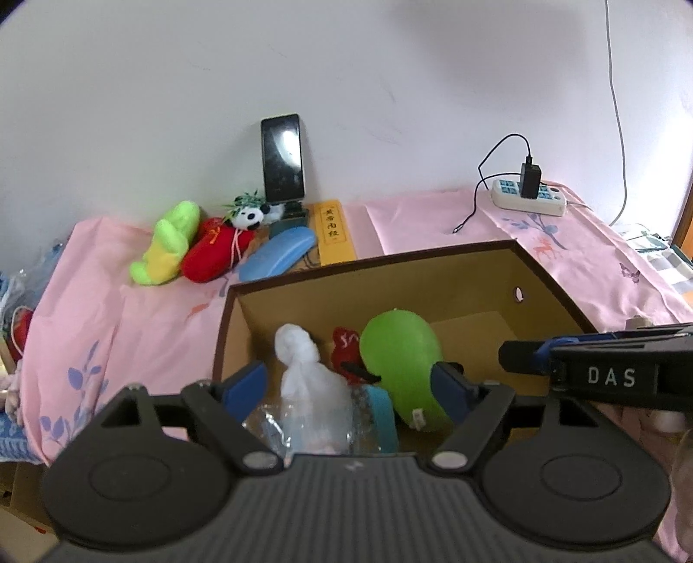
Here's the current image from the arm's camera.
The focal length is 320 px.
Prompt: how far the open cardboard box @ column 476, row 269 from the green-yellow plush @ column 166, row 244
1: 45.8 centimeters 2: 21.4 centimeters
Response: 1

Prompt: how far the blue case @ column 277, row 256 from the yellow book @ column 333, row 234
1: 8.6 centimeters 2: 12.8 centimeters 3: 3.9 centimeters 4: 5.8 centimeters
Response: 2

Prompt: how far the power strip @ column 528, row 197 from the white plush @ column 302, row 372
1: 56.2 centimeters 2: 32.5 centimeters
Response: 1

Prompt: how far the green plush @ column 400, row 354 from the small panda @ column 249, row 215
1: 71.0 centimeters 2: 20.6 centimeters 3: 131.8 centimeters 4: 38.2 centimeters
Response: 4

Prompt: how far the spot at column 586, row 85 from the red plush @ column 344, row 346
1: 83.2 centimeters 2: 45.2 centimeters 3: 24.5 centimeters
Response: 1

